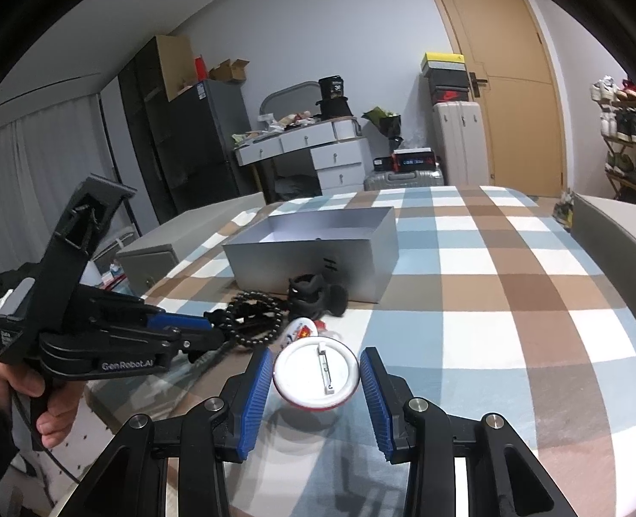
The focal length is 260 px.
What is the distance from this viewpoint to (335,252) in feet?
0.762

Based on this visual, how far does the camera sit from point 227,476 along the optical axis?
0.359 ft

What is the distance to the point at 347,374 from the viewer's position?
0.376ft

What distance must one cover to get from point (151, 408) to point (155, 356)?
0.321 feet

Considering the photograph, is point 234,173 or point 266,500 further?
point 234,173

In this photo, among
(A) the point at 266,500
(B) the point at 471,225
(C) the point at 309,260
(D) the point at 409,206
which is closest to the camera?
(A) the point at 266,500

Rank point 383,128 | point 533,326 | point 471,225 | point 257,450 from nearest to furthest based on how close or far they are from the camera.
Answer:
1. point 257,450
2. point 533,326
3. point 471,225
4. point 383,128

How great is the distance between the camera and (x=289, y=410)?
15.3cm

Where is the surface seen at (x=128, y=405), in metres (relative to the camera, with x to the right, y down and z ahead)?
(-0.177, 0.130, 0.169)

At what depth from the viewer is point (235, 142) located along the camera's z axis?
6.531 feet

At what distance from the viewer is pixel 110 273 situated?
0.938 metres

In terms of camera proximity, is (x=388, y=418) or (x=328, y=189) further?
(x=328, y=189)

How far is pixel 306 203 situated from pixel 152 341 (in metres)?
0.593

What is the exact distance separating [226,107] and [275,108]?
0.421 meters

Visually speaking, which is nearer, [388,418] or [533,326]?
[388,418]

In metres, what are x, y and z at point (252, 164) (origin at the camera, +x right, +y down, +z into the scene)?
(-0.529, -0.770, 2.006)

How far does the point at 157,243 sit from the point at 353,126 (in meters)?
1.523

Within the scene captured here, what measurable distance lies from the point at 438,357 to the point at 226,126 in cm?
227.2

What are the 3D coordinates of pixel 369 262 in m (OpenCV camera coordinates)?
(0.044, 0.003, 0.222)

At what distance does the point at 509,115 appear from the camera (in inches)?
56.55

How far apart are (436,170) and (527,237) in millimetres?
1204

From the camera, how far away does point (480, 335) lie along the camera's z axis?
0.168 metres

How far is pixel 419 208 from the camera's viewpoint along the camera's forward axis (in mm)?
463
